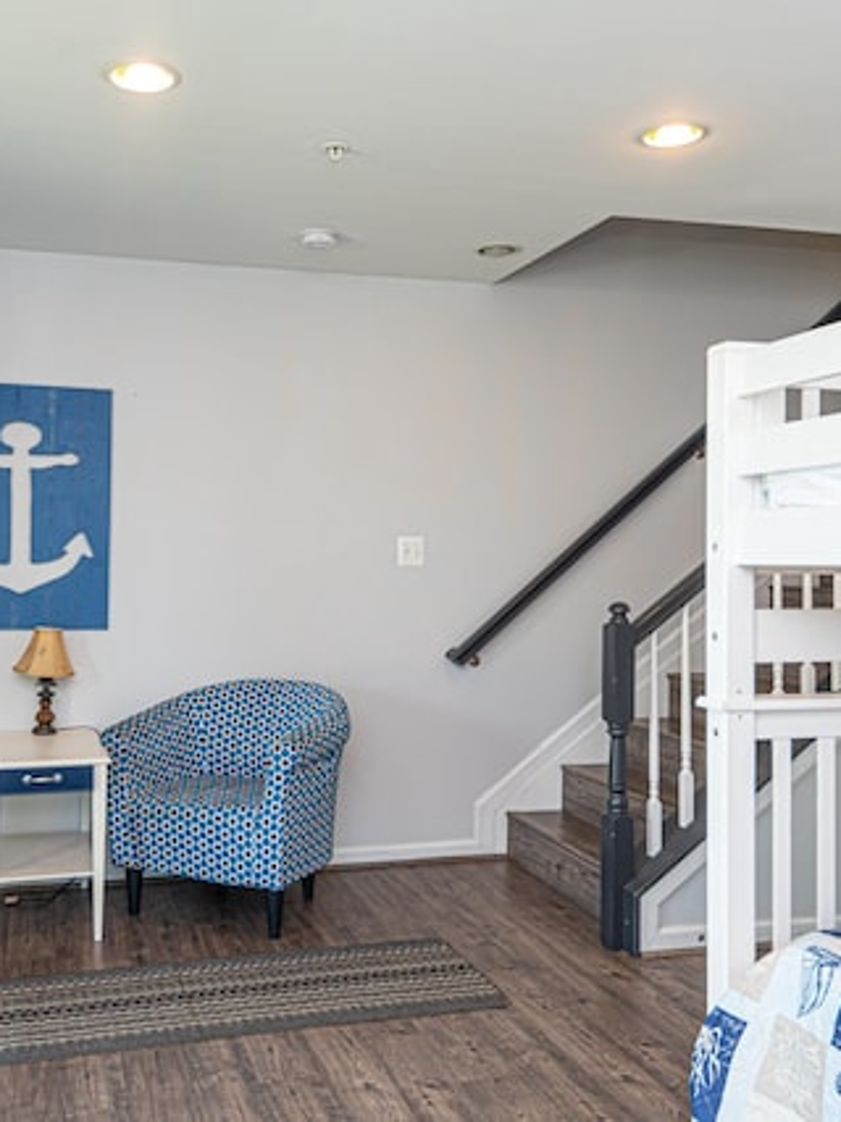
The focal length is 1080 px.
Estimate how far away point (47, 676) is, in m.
3.781
